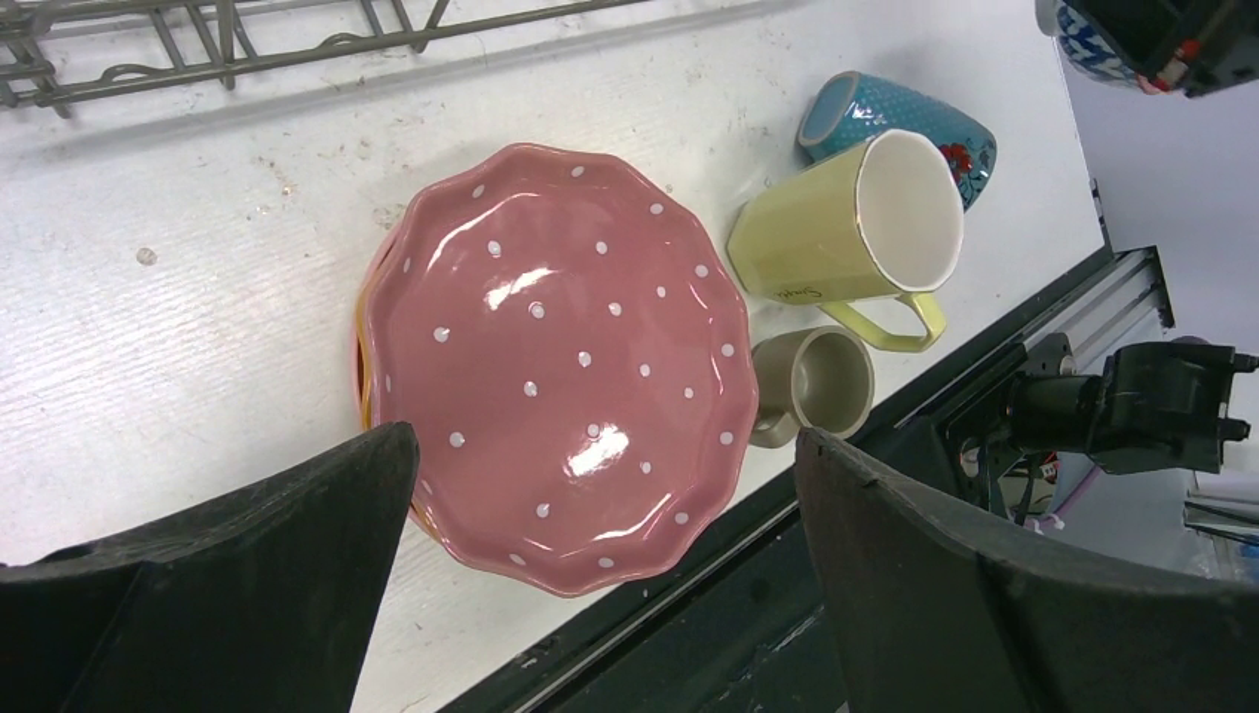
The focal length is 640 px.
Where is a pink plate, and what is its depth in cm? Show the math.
Location: (561, 357)
Opposite edges: (462, 173), (663, 569)
Span in pixels = sqrt((663 - 462)^2 + (569 - 173)^2) = 444 px
Actual span: about 19.1 cm
Distance = focal length * actual span / span in pixels = 640 * 19.1 / 444 = 27.5 cm
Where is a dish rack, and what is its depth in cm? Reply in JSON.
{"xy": [224, 28], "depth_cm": 26.9}
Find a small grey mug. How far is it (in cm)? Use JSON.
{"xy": [815, 370], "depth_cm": 40.9}
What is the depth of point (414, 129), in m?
0.311
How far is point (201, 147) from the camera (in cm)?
26.7
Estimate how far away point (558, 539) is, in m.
0.277
